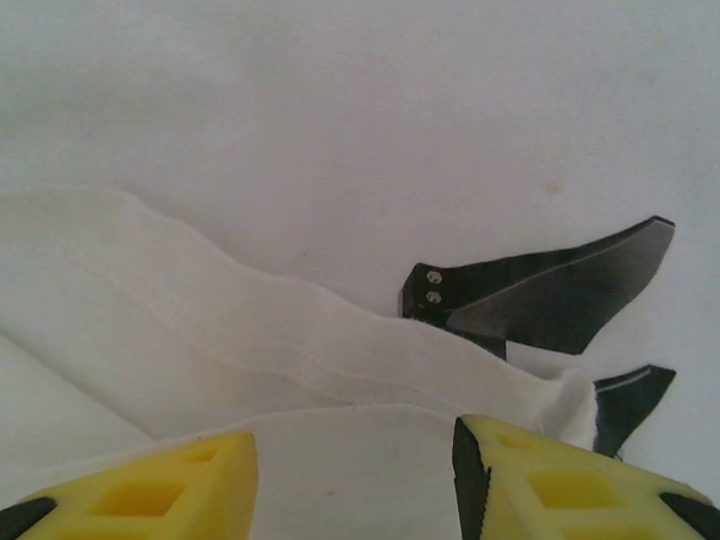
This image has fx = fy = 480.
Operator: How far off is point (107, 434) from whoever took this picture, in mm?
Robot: 107 millimeters
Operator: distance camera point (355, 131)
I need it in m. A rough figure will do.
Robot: 0.09 meters
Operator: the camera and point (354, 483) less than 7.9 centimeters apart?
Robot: no
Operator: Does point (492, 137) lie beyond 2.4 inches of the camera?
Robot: yes
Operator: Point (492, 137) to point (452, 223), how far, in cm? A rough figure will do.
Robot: 2 centimeters
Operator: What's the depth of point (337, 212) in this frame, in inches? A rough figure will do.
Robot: 4 inches
